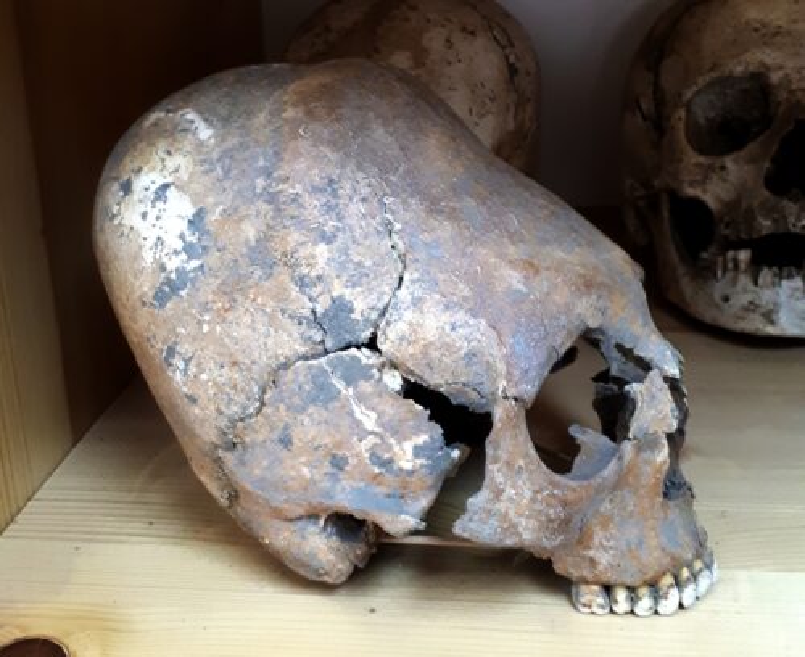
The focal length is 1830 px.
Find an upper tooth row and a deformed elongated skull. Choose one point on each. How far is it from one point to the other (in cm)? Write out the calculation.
Upper tooth row: at (649, 593), depth ≈ 57.1 cm
Deformed elongated skull: at (375, 311), depth ≈ 54.6 cm
Difference in the image plane ≈ 12.2 cm
Depth difference = 57.1 - 54.6 = 2.5 cm
Distance = √(difference in the image plane² + depth difference²) = √(12.2² + 2.5²) = 12.5 cm
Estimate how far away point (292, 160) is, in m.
0.558
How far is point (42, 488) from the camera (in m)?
0.652
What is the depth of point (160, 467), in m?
0.664
